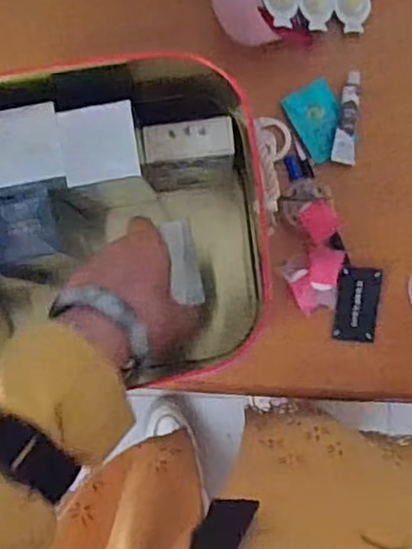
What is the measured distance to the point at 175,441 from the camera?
0.686m

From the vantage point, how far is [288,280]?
648mm

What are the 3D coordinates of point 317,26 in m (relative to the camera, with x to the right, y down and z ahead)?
(0.102, -0.228, 0.658)

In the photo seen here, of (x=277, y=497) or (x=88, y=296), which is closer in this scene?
(x=88, y=296)

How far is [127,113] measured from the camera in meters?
0.473

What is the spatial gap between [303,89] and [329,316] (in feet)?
0.707

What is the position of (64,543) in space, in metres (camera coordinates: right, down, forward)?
(-0.114, 0.216, 0.534)

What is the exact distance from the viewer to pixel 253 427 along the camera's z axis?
66.5cm

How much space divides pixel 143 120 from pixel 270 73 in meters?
0.187

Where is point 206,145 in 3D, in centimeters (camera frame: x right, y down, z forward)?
(0.0, -9.7, 53.0)

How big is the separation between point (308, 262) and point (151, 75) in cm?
22.8

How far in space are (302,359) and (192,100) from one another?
266 mm

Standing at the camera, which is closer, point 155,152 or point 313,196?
point 155,152

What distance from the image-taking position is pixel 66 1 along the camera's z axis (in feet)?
2.335

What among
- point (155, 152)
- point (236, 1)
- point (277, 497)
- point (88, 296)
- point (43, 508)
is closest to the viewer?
point (43, 508)

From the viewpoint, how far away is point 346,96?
2.155ft

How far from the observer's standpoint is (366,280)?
2.124ft

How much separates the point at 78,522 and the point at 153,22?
48.4cm

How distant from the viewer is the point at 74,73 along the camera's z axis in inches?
19.07

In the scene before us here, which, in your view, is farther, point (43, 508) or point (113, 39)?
point (113, 39)

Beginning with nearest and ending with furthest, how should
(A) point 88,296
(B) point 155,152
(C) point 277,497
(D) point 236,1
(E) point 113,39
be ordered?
(A) point 88,296, (C) point 277,497, (B) point 155,152, (D) point 236,1, (E) point 113,39

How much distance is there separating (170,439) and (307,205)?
27.7 cm

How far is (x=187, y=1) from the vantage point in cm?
69.3
